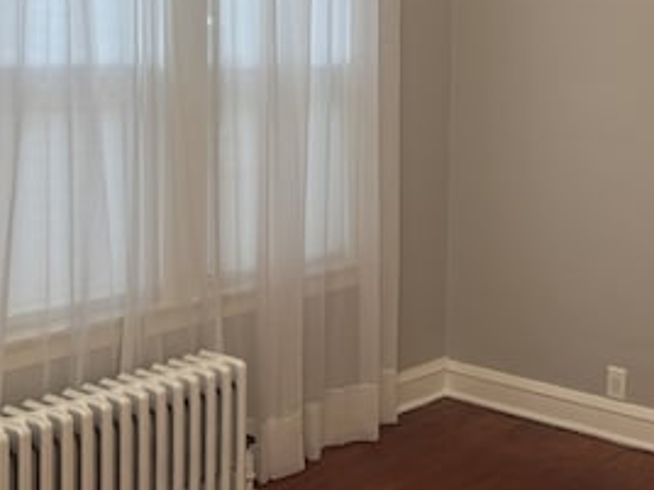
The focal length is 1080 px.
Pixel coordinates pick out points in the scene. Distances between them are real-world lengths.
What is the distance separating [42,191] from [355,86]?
1.21 metres

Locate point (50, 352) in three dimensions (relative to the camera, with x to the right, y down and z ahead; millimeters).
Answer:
(-758, 289, 3240)

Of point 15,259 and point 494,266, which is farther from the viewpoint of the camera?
point 494,266

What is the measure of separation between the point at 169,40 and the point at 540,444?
202cm

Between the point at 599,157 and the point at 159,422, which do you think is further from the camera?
the point at 599,157

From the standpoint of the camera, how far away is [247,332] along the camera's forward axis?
3780 millimetres

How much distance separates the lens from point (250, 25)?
11.6ft

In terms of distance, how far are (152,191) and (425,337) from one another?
1.58 m

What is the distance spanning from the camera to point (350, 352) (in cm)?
407

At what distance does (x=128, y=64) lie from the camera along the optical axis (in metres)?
3.24

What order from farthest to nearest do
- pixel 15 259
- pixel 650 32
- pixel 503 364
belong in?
1. pixel 503 364
2. pixel 650 32
3. pixel 15 259

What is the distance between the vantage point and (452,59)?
437 cm

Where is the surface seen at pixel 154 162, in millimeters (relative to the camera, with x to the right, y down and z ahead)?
(-505, -254, 3350)

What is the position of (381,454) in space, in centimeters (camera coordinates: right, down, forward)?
(21, 75, 403)

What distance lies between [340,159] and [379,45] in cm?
45

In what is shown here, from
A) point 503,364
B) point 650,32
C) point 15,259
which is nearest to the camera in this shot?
point 15,259

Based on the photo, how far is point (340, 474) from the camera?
12.7ft

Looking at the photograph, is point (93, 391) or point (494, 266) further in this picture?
point (494, 266)

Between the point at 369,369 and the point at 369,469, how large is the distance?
37 cm

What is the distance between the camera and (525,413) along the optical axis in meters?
4.37

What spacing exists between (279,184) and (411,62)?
2.89 ft

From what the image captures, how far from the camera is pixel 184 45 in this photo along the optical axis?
3.36 meters

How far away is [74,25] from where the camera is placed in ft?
10.1
